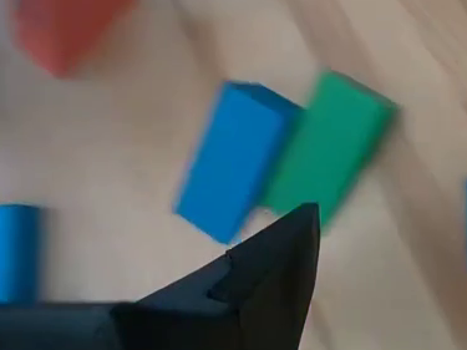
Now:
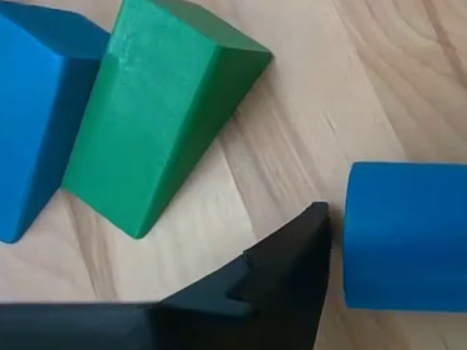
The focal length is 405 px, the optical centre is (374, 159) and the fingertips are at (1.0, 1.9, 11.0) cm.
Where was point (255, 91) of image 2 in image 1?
[389, 132]
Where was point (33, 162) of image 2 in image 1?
[248, 187]
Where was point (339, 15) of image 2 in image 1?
[445, 78]
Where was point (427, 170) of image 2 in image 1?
out of view
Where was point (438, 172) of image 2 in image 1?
out of view
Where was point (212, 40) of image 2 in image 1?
[376, 103]
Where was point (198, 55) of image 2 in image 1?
[369, 113]
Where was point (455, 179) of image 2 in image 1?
out of view
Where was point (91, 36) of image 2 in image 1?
[284, 101]
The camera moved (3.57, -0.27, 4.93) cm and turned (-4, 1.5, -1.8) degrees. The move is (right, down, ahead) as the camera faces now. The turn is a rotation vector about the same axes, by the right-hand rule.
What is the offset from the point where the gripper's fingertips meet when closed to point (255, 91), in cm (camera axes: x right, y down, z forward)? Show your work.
Match in image 1: (389, 132)
Lens distortion: small
Corrected for the turn = (389, 132) rotated by (4, -1.5, 1.8) degrees = (380, 104)
Shift in x = 380 - 255 = 125 px
Pixels from centre = 380 - 374 = 6 px
Depth = (focal length · move right - pixels from centre · move ahead) / shift = (405 · 3.57 - 6 · 4.93) / 125 = (1445.85 - 29.58) / 125 = 1416.27 / 125 = 11.3 cm
Right of the camera = (x - centre x) · depth / focal length = (255 - 374) · 11.3 / 405 = -3.3 cm
Down from the camera = (y - centre y) · depth / focal length = (91 - 159) · 11.3 / 405 = -1.9 cm
From the fingertips = (right, down, depth) - fingertips = (-3.3, -1.9, 11.3) - (1.0, 1.9, 11.0) = (-4.3, -3.8, 0.3) cm
If I closed now, would that point be between the fingertips? no
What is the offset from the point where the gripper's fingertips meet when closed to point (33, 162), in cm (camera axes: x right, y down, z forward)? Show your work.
Match in image 1: (248, 187)
Lens distortion: small
Corrected for the turn = (248, 187) rotated by (4, -1.5, 1.8) degrees = (236, 155)
Shift in x = 236 - 33 = 203 px
Pixels from centre = 236 - 374 = -138 px
Depth = (focal length · move right - pixels from centre · move ahead) / shift = (405 · 3.57 - (-138) · 4.93) / 203 = (1445.85 - (-680.34)) / 203 = 2126.19 / 203 = 10.5 cm
Right of the camera ≈ -9.0 cm
Down from the camera ≈ 0.1 cm
From the fingertips = (right, down, depth) - fingertips = (-9.0, 0.1, 10.5) - (1.0, 1.9, 11.0) = (-10.0, -1.8, -0.5) cm
If I closed now, would that point be between the fingertips? no
